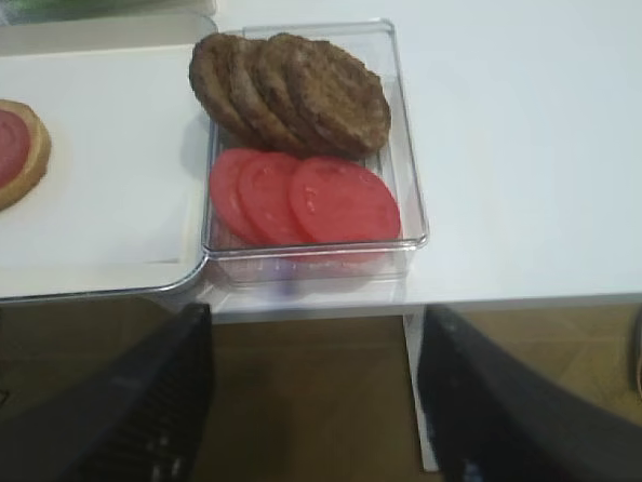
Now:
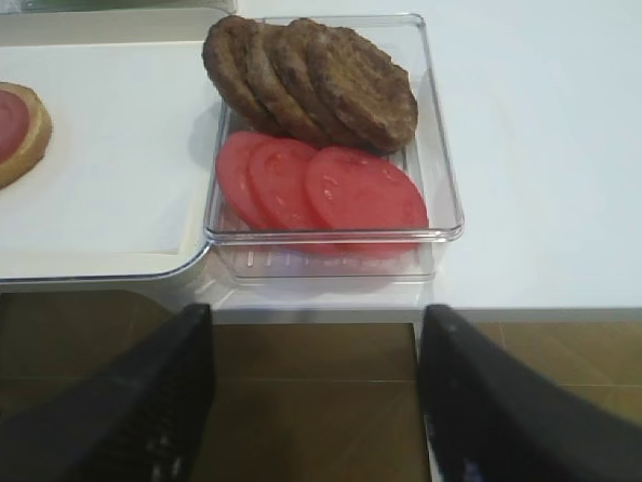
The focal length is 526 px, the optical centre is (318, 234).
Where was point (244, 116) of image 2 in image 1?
[231, 132]
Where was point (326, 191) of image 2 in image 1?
[309, 203]
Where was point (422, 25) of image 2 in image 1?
[392, 32]
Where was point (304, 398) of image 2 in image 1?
[299, 359]
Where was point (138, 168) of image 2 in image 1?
[135, 179]
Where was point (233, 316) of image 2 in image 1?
[231, 316]
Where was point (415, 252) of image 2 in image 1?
[390, 254]
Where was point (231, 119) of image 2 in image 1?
[219, 134]
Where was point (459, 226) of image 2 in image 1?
[426, 236]
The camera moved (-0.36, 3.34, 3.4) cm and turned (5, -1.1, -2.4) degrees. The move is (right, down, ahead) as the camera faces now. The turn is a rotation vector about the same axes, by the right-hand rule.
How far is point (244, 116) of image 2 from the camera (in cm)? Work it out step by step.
Same point in image 1: (231, 132)
Lens distortion: small
Corrected for the turn = (231, 132) rotated by (-5, 1.1, 2.4) degrees = (246, 176)
Shift in y = 176 - 116 = 60 px
Pixels from centre = 176 - 234 = -58 px
Depth = (focal length * move down - pixels from centre * move ahead) / shift = (526 * 3.34 - (-58) * 3.4) / 60 = (1756.84 - (-197.2)) / 60 = 1954.04 / 60 = 32.6 cm
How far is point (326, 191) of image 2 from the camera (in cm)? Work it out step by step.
Same point in image 1: (309, 203)
Lens distortion: small
Corrected for the turn = (309, 203) rotated by (-5, 1.1, 2.4) degrees = (319, 249)
Shift in y = 249 - 191 = 58 px
Pixels from centre = 249 - 234 = 15 px
Depth = (focal length * move down - pixels from centre * move ahead) / shift = (526 * 3.34 - 15 * 3.4) / 58 = (1756.84 - 51) / 58 = 1705.84 / 58 = 29.4 cm
